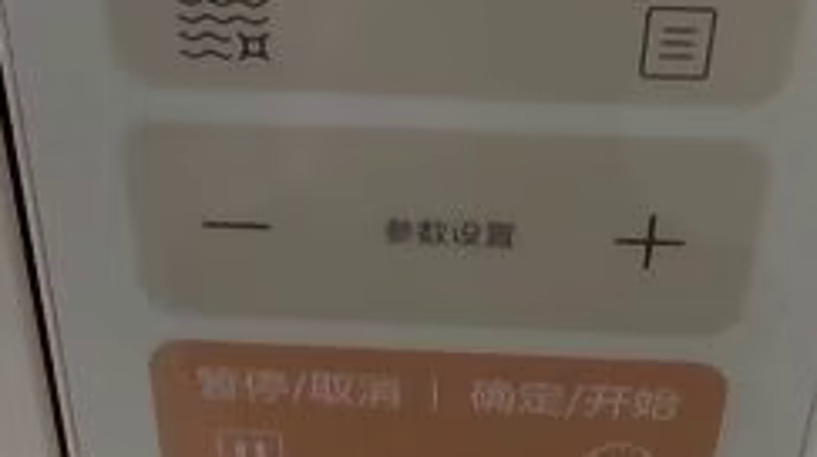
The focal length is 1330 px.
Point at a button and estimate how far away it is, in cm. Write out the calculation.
Position in the image: (546, 233)
Endpoints: (136, 219), (755, 241)
Size in pixels = √((755 − 136)² + (241 − 219)²) = 619 px
Real size ≈ 5.8 cm
Distance = focal length × real size / size in pixels = 1330 × 5.8 / 619 = 12.5 cm
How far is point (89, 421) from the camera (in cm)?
14.1
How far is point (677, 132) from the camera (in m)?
0.12
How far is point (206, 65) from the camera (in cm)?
11.6
